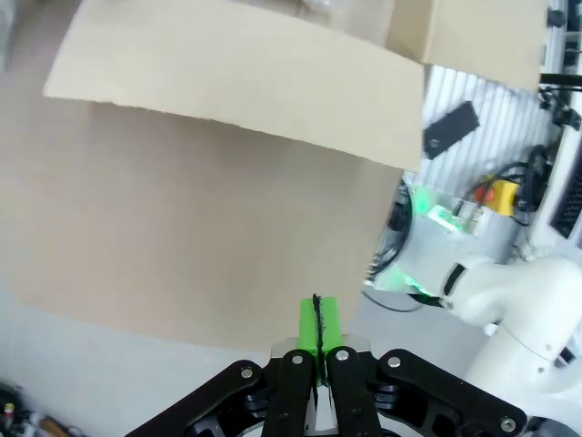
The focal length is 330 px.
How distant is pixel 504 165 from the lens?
66.1 cm

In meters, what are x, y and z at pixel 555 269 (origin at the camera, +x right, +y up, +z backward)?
(0.347, -0.061, -0.325)

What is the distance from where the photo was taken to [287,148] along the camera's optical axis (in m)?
0.416

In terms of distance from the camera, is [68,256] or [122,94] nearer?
[122,94]

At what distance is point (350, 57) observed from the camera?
0.275 metres

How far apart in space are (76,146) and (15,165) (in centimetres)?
11.3

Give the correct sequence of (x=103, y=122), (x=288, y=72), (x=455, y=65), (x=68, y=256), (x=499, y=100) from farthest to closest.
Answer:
(x=499, y=100) → (x=68, y=256) → (x=103, y=122) → (x=455, y=65) → (x=288, y=72)

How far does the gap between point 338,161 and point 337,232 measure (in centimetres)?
10.4

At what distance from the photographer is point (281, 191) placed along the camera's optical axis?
0.436 metres

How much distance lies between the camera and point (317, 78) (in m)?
0.265

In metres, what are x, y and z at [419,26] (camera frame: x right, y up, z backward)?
(0.150, 0.223, -0.310)

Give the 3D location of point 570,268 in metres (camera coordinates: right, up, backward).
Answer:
(0.372, -0.061, -0.316)

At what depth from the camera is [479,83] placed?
0.578 meters

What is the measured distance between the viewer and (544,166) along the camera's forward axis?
65.4 cm

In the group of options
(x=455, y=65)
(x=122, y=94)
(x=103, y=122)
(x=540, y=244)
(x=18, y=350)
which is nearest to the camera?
(x=122, y=94)

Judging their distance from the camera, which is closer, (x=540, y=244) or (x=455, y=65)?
(x=455, y=65)

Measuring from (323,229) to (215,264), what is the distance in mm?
160

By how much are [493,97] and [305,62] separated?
1.865 feet

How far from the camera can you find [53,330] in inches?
53.07

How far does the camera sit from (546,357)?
30.4cm

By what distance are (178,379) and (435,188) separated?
159.5 cm

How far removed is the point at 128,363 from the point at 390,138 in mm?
1737
